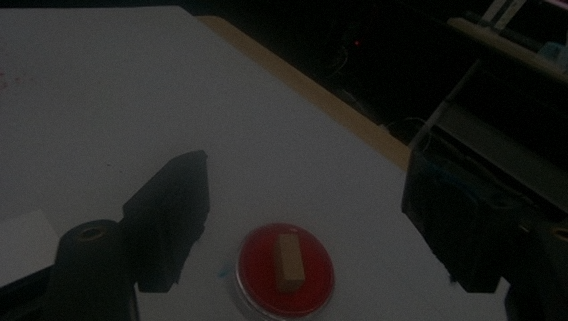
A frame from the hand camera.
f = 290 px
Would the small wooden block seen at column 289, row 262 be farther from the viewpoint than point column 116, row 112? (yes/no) no
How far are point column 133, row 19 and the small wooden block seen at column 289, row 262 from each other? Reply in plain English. Estimated: 47.3 cm.
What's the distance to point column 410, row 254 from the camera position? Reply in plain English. 28.9 cm or so.
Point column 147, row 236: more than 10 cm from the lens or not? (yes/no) no
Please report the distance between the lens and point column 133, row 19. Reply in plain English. The camera is 47.0 cm from point column 133, row 19.
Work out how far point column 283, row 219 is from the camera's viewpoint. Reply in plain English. It's about 27.3 cm away.
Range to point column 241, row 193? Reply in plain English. Maybe 28.2 cm.
